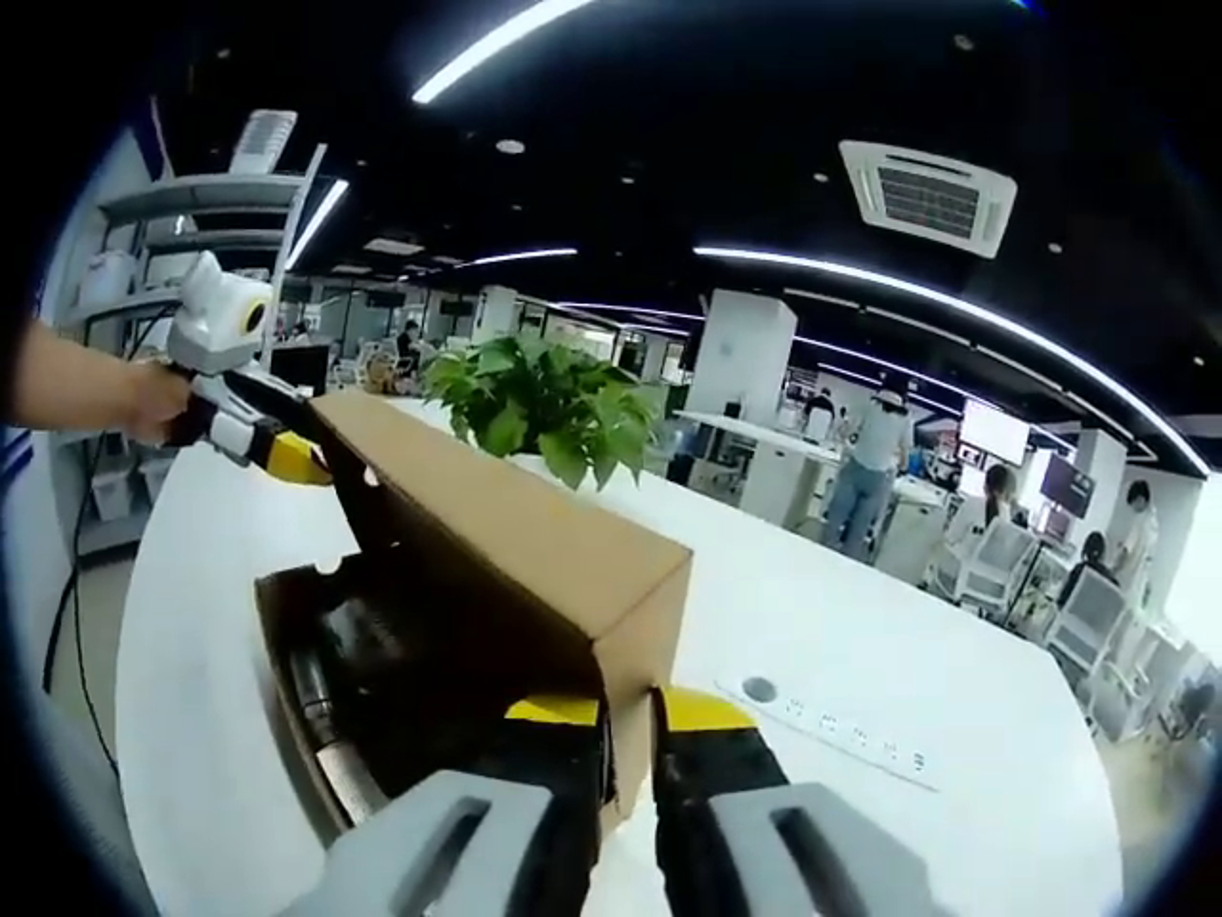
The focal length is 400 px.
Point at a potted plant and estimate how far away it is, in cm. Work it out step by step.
Position in the image: (545, 400)
Edges: (520, 451), (565, 346)
Span in the image = sqrt((565 - 520)^2 + (451 - 346)^2) = 114 px
Physical span: about 16.3 cm
Depth = focal length * physical span / span in the image = 400 * 16.3 / 114 = 57.2 cm
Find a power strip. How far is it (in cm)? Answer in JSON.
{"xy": [863, 744], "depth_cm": 30.5}
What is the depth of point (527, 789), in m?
0.058
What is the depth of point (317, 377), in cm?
188.7
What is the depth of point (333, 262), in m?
4.309
